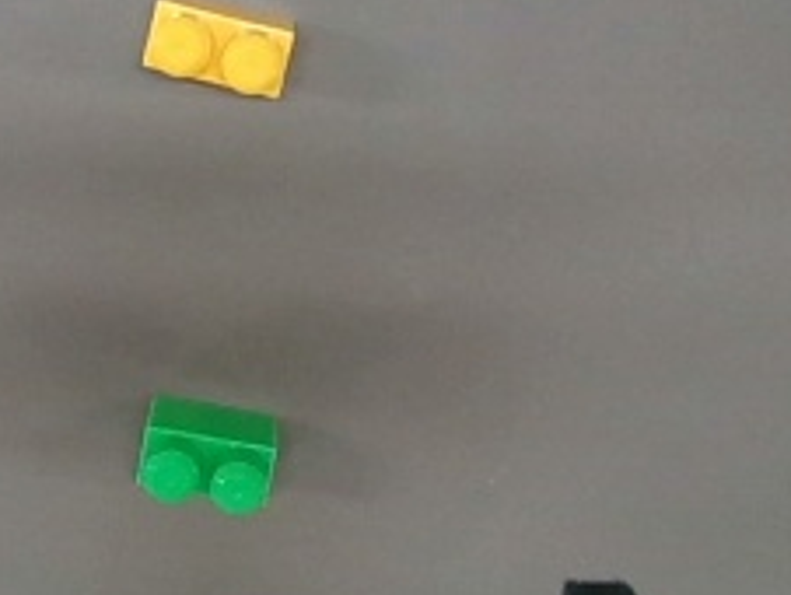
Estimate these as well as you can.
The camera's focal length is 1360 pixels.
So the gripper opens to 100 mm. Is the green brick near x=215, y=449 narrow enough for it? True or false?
true
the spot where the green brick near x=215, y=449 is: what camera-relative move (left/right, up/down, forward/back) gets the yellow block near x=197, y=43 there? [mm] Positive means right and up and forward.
[7, -188, 37]
